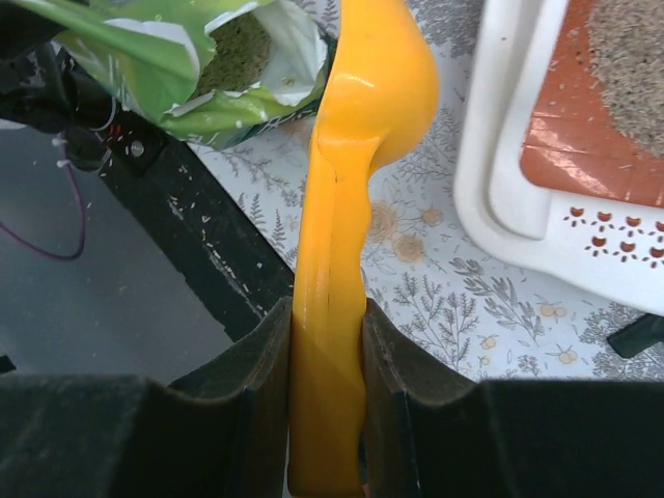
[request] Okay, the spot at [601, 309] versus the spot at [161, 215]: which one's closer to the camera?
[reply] The closer one is the spot at [601, 309].
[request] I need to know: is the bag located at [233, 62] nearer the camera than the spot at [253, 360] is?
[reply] no
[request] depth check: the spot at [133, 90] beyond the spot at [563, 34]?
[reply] no
